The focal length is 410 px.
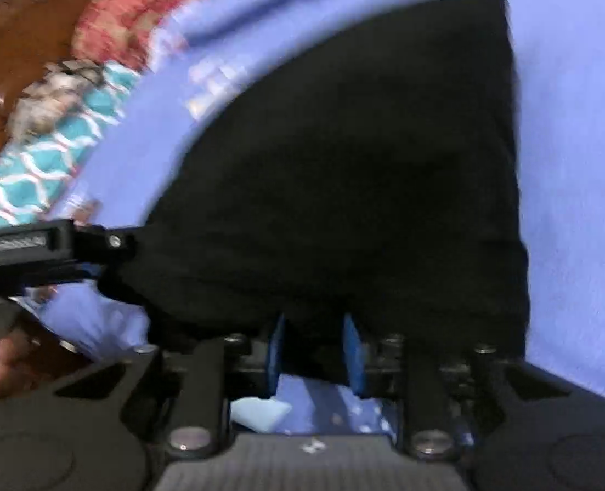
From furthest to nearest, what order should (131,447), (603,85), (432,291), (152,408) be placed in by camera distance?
(603,85) → (432,291) → (152,408) → (131,447)

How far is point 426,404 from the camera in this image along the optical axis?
0.068 m

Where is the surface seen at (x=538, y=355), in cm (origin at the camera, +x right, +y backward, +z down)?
(10.4, -15.6, 5.0)

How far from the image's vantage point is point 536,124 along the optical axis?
0.226 meters

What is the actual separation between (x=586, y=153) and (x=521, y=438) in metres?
0.205

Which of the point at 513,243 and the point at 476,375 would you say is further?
the point at 513,243

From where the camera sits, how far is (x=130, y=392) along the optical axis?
2.73 inches

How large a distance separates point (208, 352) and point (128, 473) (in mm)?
43

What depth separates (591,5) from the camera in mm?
251

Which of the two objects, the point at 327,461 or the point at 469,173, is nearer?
the point at 327,461

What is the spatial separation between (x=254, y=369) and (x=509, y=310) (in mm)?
94

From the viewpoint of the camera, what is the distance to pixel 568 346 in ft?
0.486

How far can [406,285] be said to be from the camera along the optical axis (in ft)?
0.453

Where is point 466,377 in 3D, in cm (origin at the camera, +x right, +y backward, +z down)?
(3.6, -8.4, 3.0)

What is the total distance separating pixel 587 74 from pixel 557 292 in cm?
17.3

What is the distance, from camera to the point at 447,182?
0.142 metres

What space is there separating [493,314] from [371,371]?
0.065m

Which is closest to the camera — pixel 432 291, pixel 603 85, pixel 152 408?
pixel 152 408

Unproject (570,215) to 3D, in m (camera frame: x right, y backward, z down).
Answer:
(0.137, -0.178, -0.015)

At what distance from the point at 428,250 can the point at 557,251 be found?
0.085m

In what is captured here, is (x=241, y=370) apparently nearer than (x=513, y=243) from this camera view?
Yes

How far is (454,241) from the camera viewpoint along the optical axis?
0.457 ft

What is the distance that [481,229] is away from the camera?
139mm
